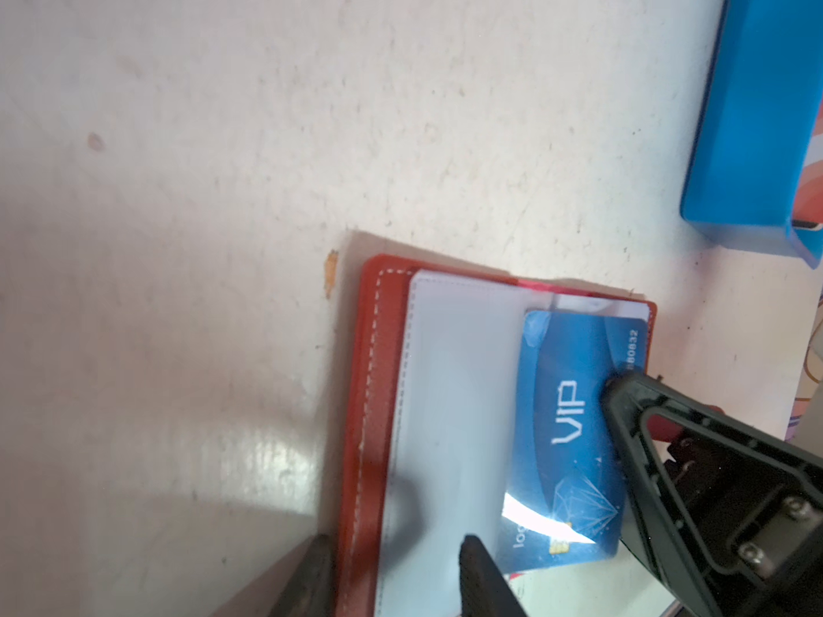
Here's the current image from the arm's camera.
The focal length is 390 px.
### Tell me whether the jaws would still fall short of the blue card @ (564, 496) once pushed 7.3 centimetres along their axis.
no

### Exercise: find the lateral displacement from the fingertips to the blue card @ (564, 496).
59 millimetres right

